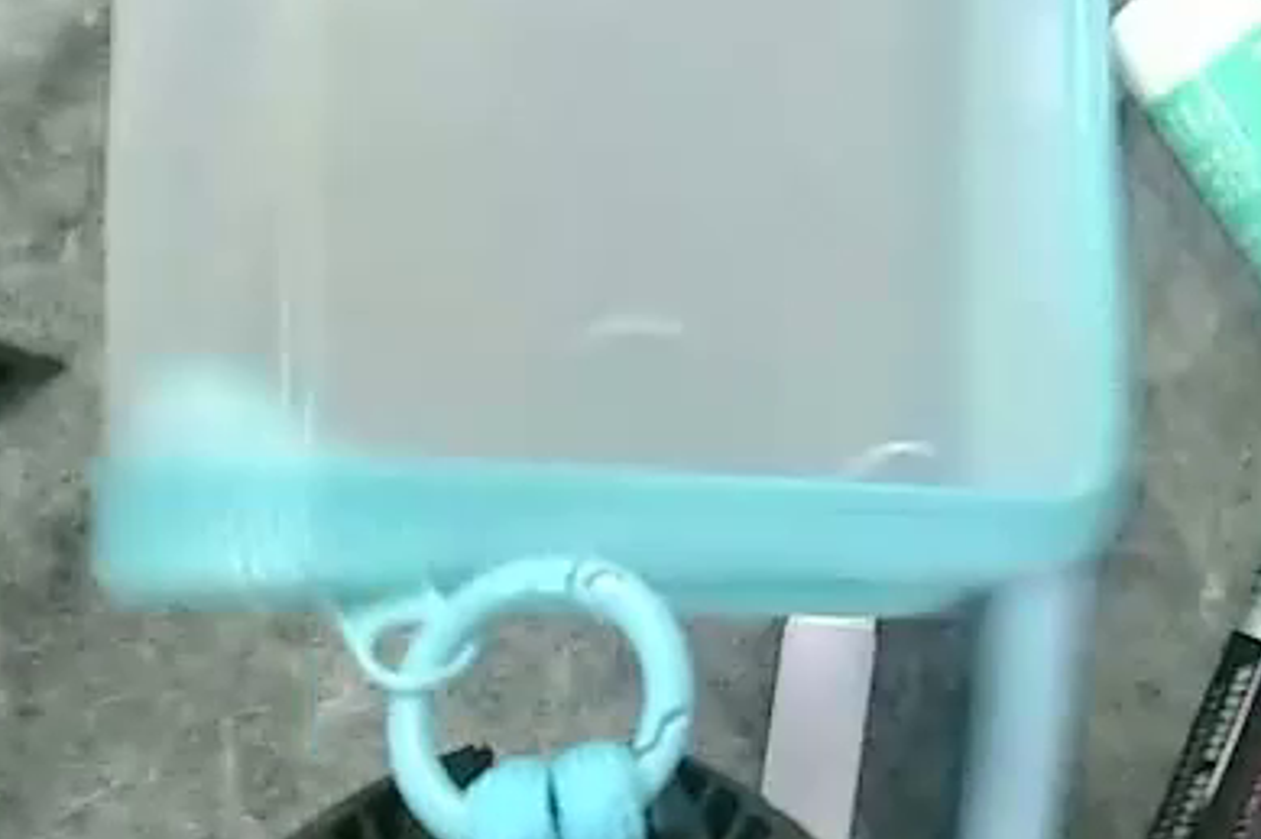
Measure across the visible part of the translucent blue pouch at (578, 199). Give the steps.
True size ~ 13.4 cm
Edges: (108, 199), (1116, 199)
Size in the image = 1116 - 108 = 1008 px
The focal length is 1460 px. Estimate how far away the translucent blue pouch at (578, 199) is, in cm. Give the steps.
Distance = focal length * true size / size in the image = 1460 * 13.4 / 1008 = 19.4 cm
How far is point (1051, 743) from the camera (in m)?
0.194
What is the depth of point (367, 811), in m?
0.120
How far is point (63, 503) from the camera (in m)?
0.189
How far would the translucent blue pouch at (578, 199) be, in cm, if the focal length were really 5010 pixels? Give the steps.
Distance = focal length * true size / size in the image = 5010 * 13.4 / 1008 = 66.6 cm
